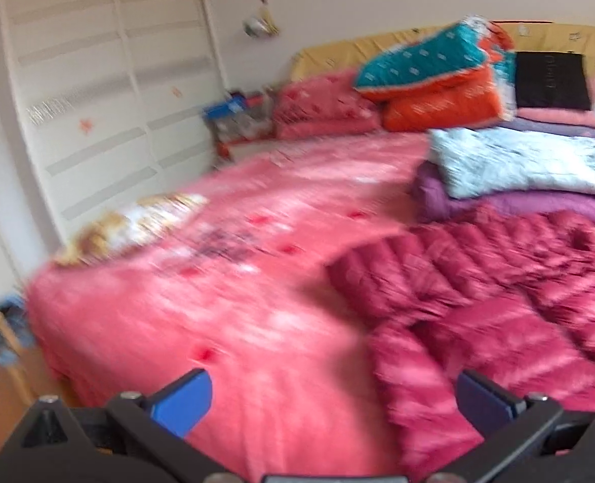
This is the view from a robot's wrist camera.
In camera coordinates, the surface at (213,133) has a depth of 9.2 ft.
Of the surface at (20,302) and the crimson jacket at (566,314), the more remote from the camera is the surface at (20,302).
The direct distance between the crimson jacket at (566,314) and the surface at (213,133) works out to 9.1 ft.
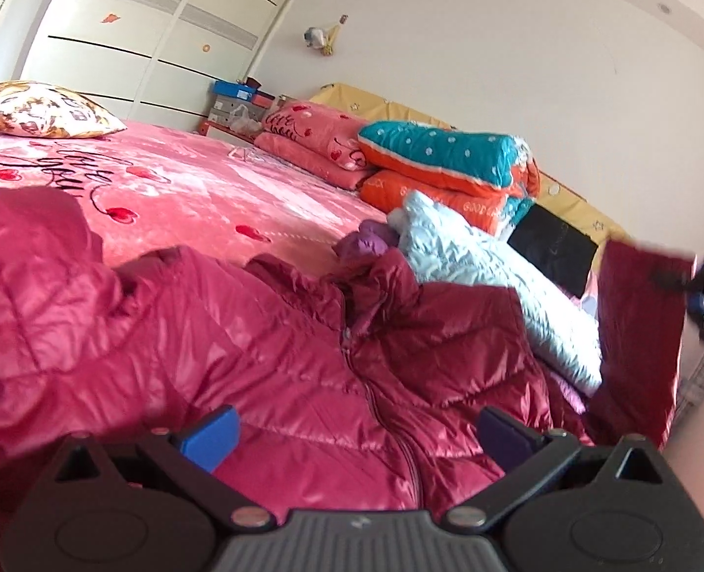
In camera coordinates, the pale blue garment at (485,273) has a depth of 1.4 ft.
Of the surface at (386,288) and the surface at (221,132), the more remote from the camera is the surface at (221,132).
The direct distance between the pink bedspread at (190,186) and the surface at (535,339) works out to 1.9 ft.
